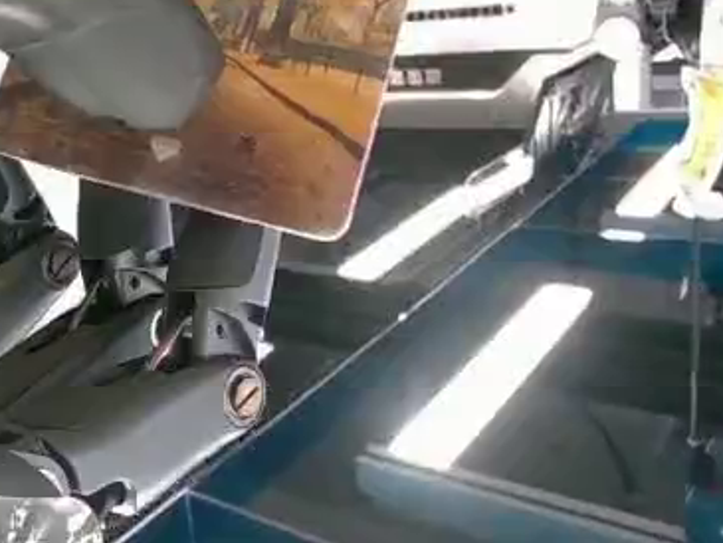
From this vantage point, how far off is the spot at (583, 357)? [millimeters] 3420 mm
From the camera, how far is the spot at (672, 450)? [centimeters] 296.4 cm
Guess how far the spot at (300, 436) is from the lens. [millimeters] 2811 mm
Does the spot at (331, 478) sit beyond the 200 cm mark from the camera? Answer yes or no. yes
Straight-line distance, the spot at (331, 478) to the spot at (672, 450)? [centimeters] 108.0 cm
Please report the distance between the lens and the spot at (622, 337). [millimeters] 3539 mm
